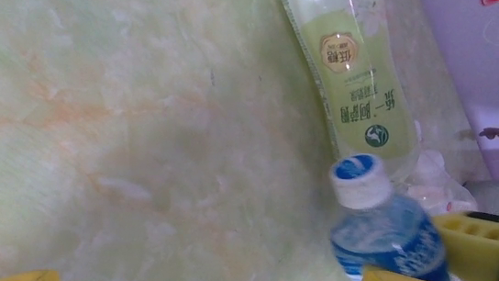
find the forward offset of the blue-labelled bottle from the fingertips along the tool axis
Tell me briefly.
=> 0.097 m in the pointing direction.
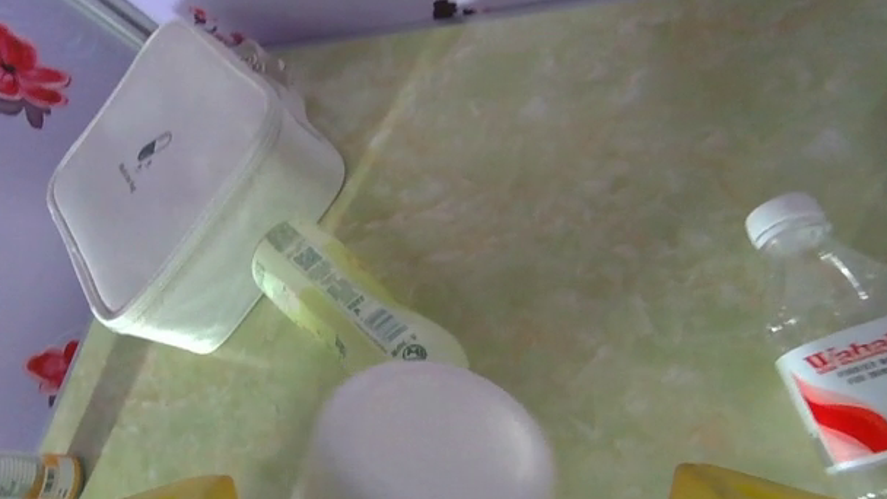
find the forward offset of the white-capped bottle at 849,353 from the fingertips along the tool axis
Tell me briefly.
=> 0.119 m in the pointing direction.
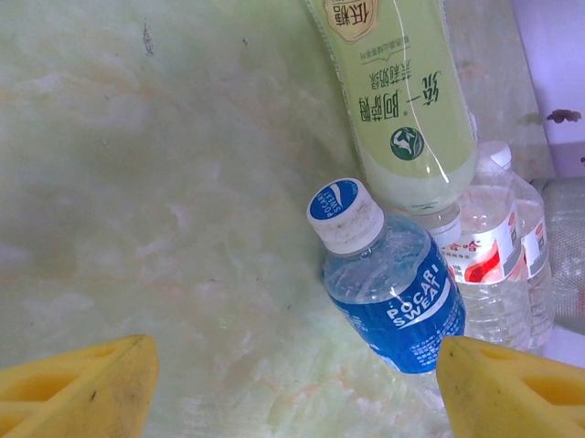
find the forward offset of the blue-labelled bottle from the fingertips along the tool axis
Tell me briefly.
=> 0.062 m in the pointing direction.
